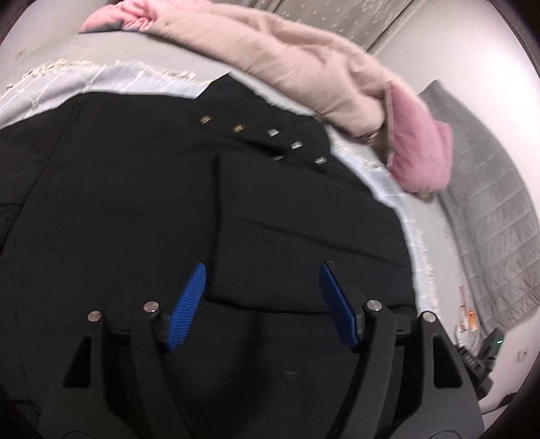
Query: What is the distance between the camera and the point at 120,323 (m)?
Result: From the lens, the point at 120,323 is about 0.061 metres away.
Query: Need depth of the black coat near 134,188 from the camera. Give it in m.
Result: The range from the camera to the black coat near 134,188 is 0.151 metres.
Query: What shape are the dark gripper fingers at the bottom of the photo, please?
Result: Long, angled and tapering to narrow tips
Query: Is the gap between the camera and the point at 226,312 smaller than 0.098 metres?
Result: No.
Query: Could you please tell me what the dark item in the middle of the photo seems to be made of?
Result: Soft fabric
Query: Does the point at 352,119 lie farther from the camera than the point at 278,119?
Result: Yes.
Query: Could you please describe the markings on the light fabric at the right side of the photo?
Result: It has a dark printed design of what look like plants or figures on a pale background.
